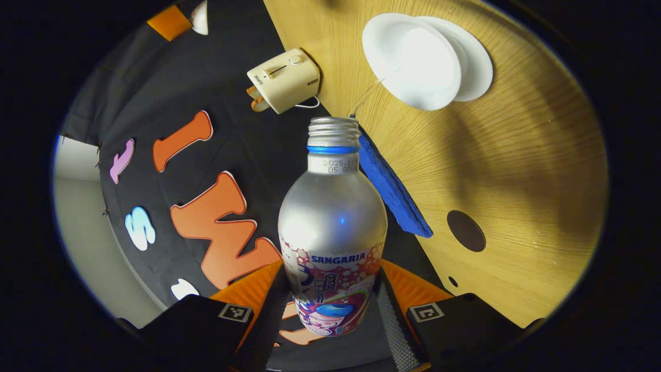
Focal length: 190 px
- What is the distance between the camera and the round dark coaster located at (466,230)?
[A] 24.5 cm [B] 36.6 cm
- [A] 24.5 cm
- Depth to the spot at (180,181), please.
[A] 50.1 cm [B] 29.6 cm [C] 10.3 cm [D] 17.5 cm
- [A] 50.1 cm
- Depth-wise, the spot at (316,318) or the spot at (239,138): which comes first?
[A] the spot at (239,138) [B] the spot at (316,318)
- [B] the spot at (316,318)
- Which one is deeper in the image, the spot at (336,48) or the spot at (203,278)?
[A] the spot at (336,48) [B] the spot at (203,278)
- [B] the spot at (203,278)
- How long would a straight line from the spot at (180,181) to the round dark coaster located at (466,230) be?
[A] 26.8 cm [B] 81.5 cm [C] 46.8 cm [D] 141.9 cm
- [B] 81.5 cm
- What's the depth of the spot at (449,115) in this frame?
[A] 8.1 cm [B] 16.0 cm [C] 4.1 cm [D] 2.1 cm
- [B] 16.0 cm
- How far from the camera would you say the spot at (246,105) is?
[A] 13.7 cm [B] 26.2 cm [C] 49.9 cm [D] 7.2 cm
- [C] 49.9 cm
